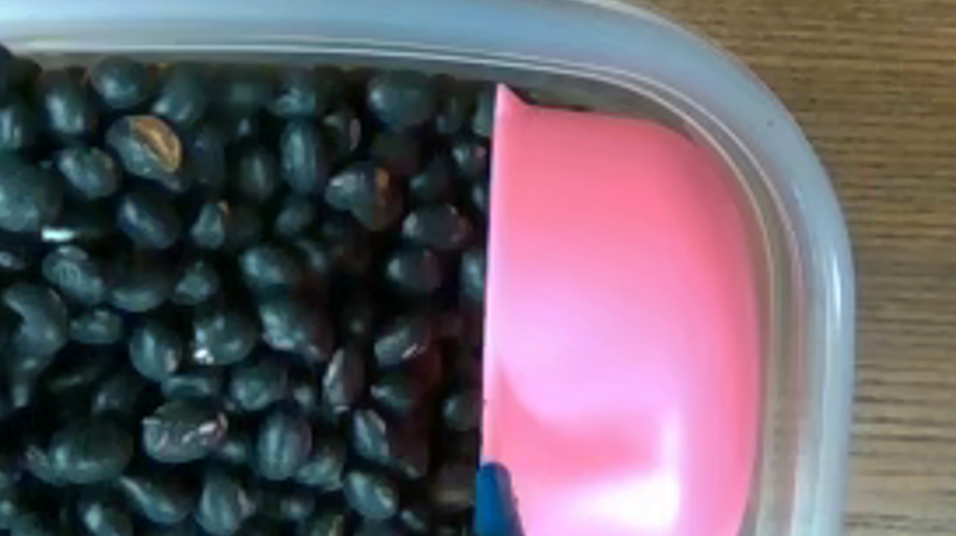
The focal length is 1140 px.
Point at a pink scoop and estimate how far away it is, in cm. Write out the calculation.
Position in the image: (621, 282)
Edges: (484, 347), (757, 359)
Apparent span = √((757 - 484)² + (359 - 347)²) = 273 px
Actual span ≈ 3.4 cm
Distance = focal length × actual span / apparent span = 1140 × 3.4 / 273 = 14.2 cm
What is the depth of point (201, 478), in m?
0.167
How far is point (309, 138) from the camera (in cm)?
16.9
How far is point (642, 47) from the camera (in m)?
0.146
